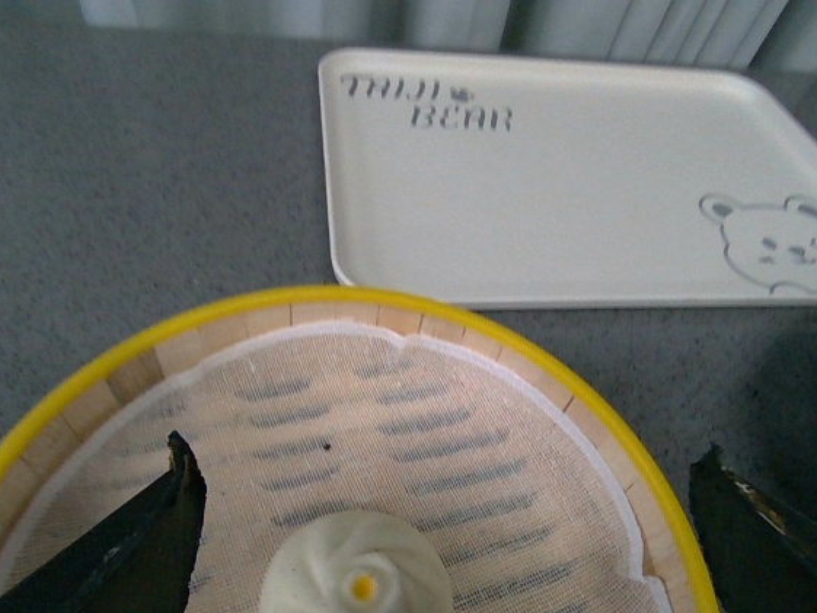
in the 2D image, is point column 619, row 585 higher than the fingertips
no

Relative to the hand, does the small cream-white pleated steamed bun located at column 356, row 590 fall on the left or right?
left

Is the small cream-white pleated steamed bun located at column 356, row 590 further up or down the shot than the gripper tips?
down

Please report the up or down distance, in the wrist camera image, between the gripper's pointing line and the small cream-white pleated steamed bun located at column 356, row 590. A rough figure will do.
down 6 cm

